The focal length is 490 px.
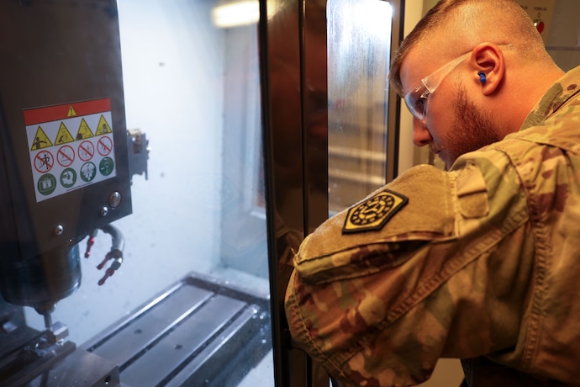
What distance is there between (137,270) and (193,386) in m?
0.38

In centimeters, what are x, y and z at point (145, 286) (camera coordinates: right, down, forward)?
(-42, 27, 141)

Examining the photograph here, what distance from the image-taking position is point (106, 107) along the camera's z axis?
0.87 m

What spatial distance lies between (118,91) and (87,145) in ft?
0.37

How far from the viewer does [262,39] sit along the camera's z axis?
2.56 ft

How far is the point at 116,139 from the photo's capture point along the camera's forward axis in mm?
905

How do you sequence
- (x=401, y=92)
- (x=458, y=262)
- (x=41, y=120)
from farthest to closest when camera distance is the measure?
(x=401, y=92) → (x=41, y=120) → (x=458, y=262)

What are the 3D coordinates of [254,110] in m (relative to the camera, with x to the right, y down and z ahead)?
(-0.08, -0.18, 1.04)

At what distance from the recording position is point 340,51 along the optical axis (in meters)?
1.08

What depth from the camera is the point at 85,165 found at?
0.85 m

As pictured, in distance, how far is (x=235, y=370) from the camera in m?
1.23

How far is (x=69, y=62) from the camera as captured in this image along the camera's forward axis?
79cm

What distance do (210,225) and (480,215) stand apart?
0.87m

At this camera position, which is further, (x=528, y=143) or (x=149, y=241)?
(x=149, y=241)

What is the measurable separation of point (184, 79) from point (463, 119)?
67 centimetres

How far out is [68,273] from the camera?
0.90 metres

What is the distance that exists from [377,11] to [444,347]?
2.90ft

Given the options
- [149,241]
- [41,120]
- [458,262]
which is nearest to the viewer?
[458,262]

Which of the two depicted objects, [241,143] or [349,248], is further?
[241,143]

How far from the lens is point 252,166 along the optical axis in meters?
1.06

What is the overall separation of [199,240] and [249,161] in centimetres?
43

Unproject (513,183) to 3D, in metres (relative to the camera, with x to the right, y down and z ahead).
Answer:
(0.27, -0.01, 0.58)
